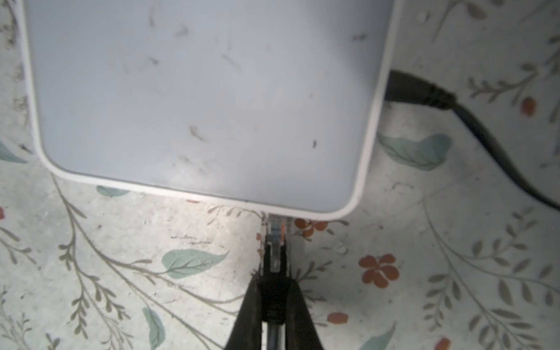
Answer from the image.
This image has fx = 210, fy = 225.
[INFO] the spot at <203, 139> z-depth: 0.065 m.
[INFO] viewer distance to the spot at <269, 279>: 0.083 m.
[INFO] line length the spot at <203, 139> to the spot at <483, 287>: 0.125 m.
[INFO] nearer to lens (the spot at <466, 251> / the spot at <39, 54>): The spot at <39, 54>.
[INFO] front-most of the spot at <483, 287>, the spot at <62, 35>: The spot at <62, 35>.
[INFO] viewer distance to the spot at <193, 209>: 0.090 m.
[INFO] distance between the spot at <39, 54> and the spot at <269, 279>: 0.102 m.
